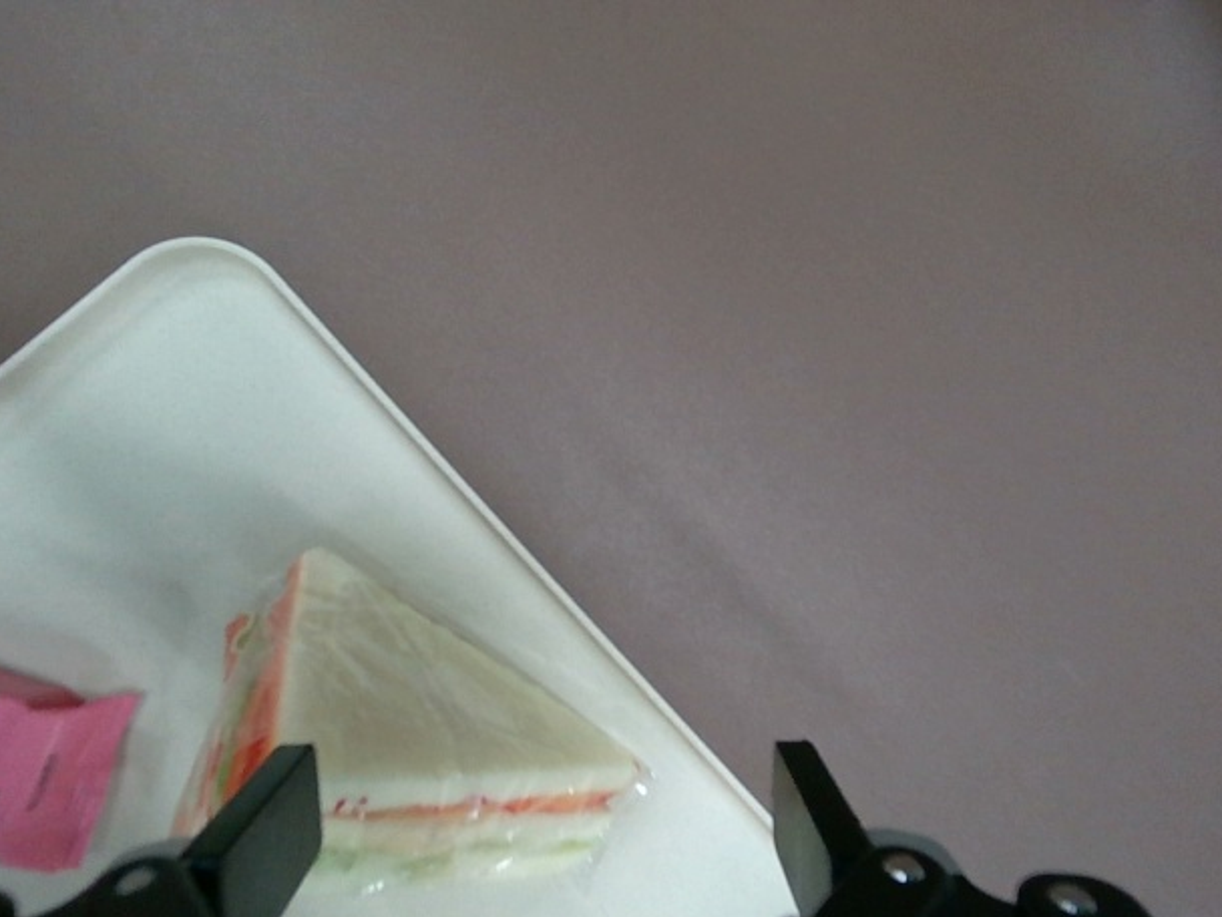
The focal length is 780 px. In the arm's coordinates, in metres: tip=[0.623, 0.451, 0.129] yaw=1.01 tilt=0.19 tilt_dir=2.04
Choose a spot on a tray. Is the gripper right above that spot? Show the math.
Tray: pixel (183, 433)
Going straight down, the gripper lands at: (543, 640)
Offset right in the picture ≈ -0.127 m
Offset up in the picture ≈ 0.078 m
Picture right, in the arm's axes = (cos(yaw), sin(yaw)) = (cos(1.01), sin(1.01)) = (0.532, 0.847)
Picture up, in the arm's axes = (-sin(yaw), cos(yaw)) = (-0.847, 0.532)
Move = offset right * picture right + offset up * picture up = -0.127 * (0.532, 0.847) + 0.078 * (-0.847, 0.532) = (-0.134, -0.066) m
Target = tip + move = (0.623, 0.451) + (-0.134, -0.066) = (0.489, 0.385) m
Length of the move = sqrt((-0.134)^2 + (-0.066)^2) = 0.149 m
Lined up (within 0.02 m)? 0.149 >= 0.02, so no
